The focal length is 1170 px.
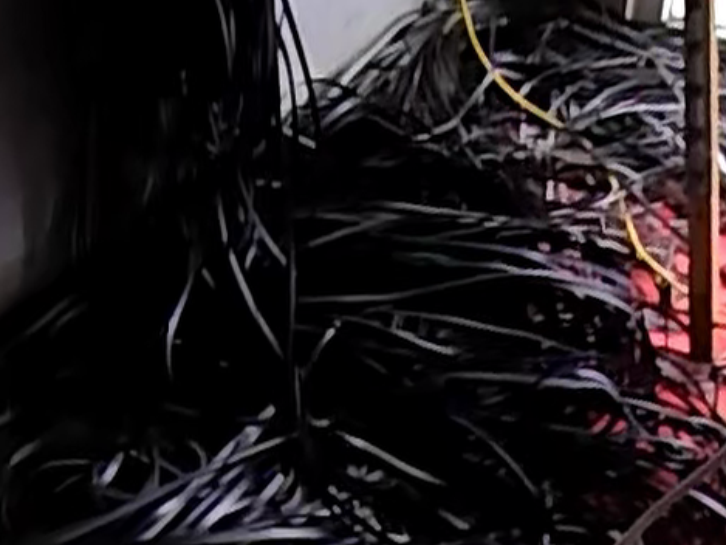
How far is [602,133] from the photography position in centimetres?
188.0

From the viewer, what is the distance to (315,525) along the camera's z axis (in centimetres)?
109.3

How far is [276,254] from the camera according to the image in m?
1.32

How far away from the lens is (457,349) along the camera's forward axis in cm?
128.9

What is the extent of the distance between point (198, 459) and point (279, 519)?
103mm

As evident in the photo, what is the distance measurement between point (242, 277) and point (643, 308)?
50.7 centimetres

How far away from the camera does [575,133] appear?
6.293ft

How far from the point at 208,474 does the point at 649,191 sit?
0.99 metres

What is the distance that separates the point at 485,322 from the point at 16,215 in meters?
0.56

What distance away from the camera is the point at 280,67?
59.29 inches

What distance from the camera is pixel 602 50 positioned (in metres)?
2.33

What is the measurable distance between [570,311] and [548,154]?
48.7cm

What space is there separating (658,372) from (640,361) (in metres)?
0.03

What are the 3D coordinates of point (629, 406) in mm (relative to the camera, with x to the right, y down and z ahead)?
(288, 145, 1251)

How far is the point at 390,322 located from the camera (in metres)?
1.32

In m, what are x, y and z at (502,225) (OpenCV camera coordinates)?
(0.168, -0.057, 1.395)

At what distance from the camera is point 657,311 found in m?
1.49

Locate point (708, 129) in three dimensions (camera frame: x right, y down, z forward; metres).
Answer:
(0.406, -0.168, 1.359)
